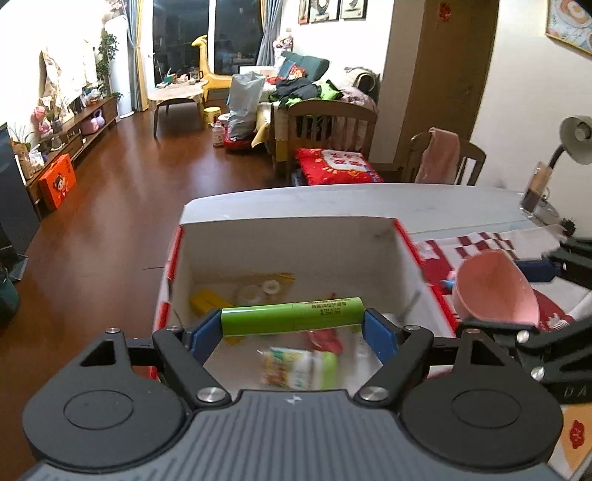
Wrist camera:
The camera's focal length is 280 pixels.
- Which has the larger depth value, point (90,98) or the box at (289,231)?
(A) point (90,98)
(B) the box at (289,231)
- A
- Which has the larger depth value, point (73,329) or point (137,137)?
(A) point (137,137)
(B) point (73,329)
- A
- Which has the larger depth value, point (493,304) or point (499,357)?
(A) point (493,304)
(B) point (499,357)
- A
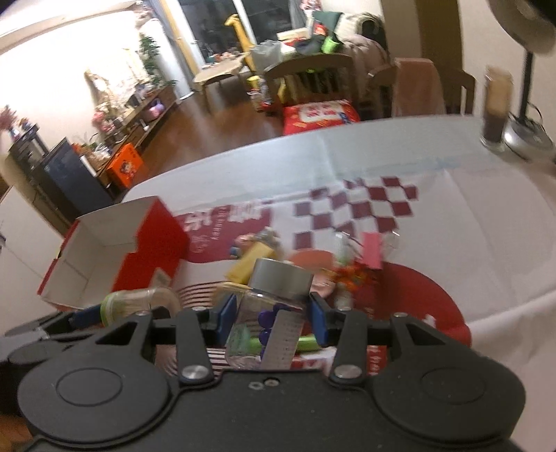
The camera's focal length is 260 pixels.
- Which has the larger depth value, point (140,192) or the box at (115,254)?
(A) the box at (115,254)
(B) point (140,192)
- B
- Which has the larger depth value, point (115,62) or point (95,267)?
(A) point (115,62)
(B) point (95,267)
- A
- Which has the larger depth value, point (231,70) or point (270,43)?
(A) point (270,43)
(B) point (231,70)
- B
